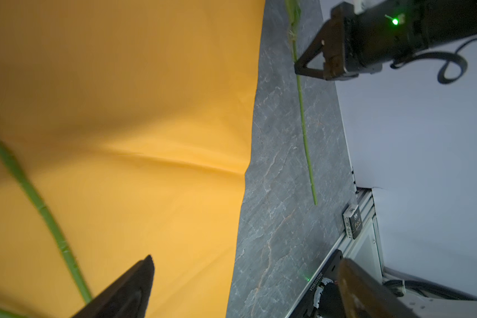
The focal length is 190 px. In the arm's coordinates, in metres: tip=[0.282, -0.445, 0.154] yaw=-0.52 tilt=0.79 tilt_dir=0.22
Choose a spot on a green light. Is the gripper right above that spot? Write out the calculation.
Green light: at (395, 21)
Spot straight below the gripper: (162, 218)
Error right in the picture ≈ 0.161 m
Error up in the picture ≈ 0.178 m
Picture right, in the arm's axes = (cos(yaw), sin(yaw)) = (cos(-0.52), sin(-0.52)) = (0.868, -0.497)
Picture up, in the arm's axes = (-sin(yaw), cos(yaw)) = (0.497, 0.868)
Move = error right · picture right + error up · picture up = 0.161 · (0.868, -0.497) + 0.178 · (0.497, 0.868) = (0.228, 0.074) m
Goal = tip + move = (0.282, -0.445) + (0.228, 0.074) = (0.510, -0.371) m
Length of the move = √(0.228² + 0.074²) = 0.240 m
Lined up (within 0.02 m)? 0.240 ≥ 0.02, so no
